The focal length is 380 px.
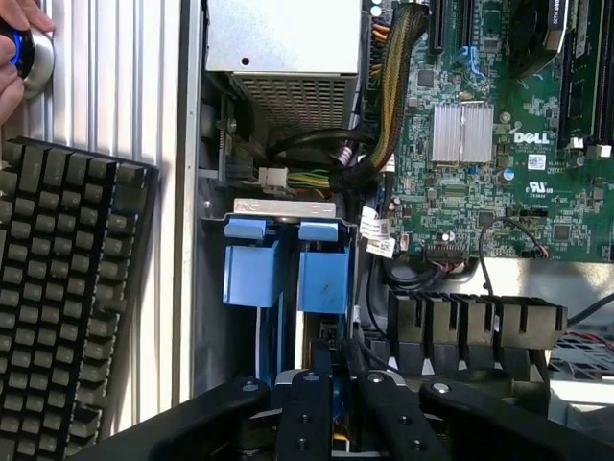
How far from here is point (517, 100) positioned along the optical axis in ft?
0.941

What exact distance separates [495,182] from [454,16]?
131mm

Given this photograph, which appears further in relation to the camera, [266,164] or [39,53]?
[39,53]

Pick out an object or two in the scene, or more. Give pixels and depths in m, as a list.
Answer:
- disk [279,332]: 0.207 m

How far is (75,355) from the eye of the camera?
30.9 cm

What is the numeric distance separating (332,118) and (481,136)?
131 millimetres

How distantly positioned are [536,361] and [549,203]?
0.132 meters

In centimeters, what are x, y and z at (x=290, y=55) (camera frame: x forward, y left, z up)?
(15.2, 0.7, 7.2)

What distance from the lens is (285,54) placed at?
0.152 meters

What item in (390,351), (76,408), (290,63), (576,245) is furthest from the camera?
(76,408)

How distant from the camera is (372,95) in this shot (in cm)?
28.4

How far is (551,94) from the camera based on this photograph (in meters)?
0.285

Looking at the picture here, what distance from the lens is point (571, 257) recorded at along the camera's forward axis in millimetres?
291

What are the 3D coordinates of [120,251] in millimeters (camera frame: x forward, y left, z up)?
(300, 148, -13)

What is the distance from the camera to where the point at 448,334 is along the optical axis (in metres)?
0.225

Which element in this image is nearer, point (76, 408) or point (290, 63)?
point (290, 63)

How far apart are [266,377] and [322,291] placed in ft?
0.227

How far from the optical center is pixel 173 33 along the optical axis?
326 millimetres
